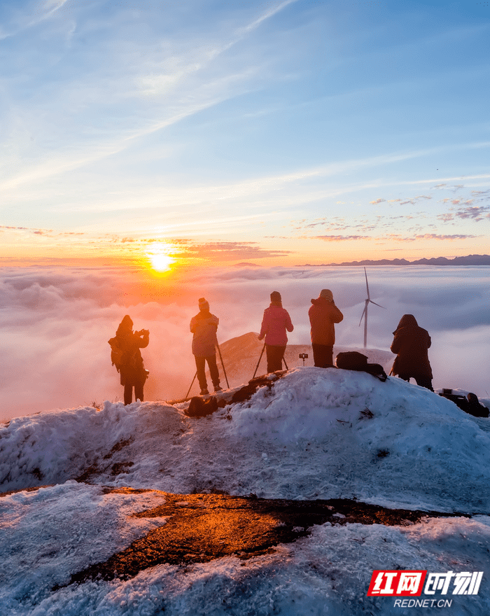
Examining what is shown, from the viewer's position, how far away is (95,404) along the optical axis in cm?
1062

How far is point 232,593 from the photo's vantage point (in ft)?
10.3

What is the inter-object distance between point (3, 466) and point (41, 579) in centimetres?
492

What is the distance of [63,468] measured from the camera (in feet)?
25.1

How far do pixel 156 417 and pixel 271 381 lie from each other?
292 centimetres

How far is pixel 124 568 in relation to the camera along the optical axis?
3.59 m

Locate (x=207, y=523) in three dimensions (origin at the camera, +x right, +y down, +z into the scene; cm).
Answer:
(-46, 264, 452)

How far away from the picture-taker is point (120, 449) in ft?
26.4

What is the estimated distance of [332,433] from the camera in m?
7.83

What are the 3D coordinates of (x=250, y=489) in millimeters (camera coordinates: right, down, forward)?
(102, 3114, 6320)

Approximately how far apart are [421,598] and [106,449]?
6768 millimetres

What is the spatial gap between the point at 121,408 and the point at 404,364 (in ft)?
25.6

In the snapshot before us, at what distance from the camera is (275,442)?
7.79 metres

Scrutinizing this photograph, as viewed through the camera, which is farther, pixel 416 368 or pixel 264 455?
pixel 416 368

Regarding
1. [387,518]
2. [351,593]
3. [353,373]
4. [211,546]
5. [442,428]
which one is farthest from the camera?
[353,373]

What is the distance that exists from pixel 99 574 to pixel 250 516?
1892 millimetres

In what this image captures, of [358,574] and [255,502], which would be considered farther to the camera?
[255,502]

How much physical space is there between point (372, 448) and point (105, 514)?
5.05 metres

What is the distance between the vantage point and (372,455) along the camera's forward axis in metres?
7.16

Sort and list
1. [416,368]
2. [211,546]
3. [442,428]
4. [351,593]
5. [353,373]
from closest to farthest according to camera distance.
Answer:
[351,593]
[211,546]
[442,428]
[353,373]
[416,368]

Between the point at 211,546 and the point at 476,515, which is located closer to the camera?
the point at 211,546

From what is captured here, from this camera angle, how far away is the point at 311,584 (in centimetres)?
316

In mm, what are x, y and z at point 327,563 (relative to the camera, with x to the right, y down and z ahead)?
(782, 2412, 3477)
